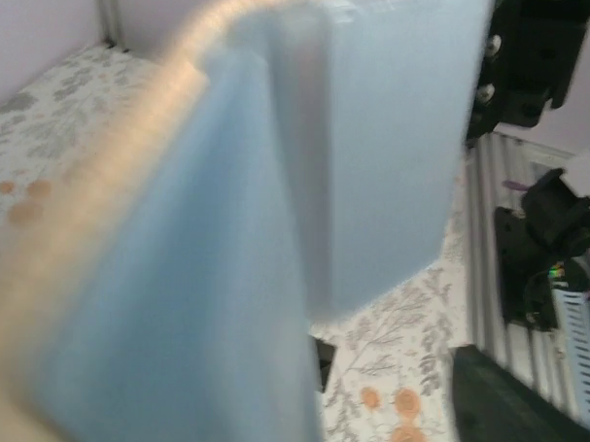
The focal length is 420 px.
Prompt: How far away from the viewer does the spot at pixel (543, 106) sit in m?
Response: Roughly 0.171 m.

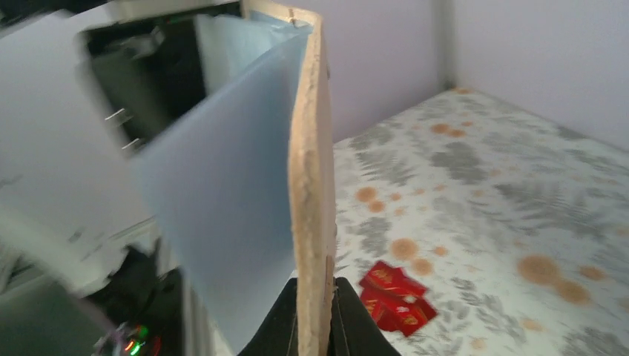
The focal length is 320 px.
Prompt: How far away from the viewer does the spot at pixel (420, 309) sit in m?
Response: Roughly 0.412 m.

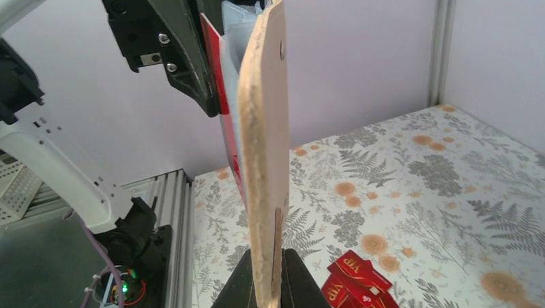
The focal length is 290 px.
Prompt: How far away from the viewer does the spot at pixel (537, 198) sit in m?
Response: Roughly 0.495 m.

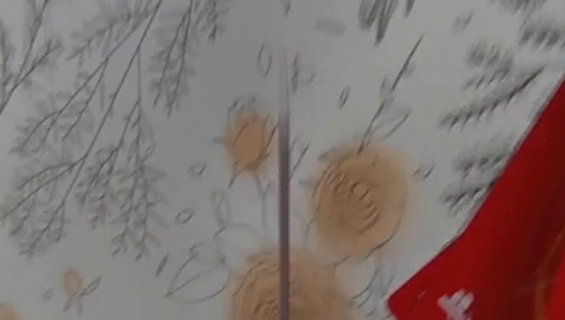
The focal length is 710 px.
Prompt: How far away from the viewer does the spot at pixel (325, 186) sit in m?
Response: Roughly 0.197 m.

